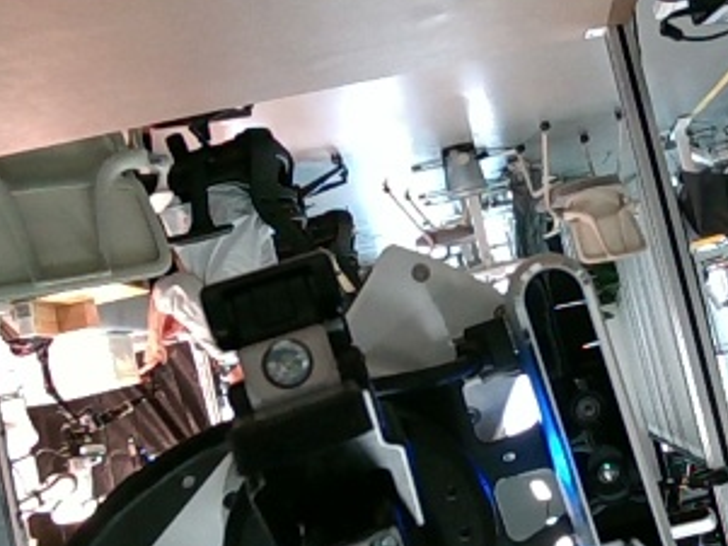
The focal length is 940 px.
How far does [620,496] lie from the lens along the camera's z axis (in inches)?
10.44

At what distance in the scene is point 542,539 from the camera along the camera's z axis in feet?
0.907

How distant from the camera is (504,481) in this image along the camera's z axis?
281mm

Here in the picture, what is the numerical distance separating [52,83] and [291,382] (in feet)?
3.042

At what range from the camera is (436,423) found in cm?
29.3

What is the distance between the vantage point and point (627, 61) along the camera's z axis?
1.306 m

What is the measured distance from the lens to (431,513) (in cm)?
29.0

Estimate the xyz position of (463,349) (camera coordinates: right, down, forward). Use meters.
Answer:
(0.032, 0.024, 0.299)

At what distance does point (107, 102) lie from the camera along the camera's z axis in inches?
48.39

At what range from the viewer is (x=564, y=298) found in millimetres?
276

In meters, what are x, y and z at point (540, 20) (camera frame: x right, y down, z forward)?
(0.239, -0.343, 1.241)

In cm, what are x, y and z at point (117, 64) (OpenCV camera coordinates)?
(-27.3, -23.7, 111.1)

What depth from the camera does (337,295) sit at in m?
0.306
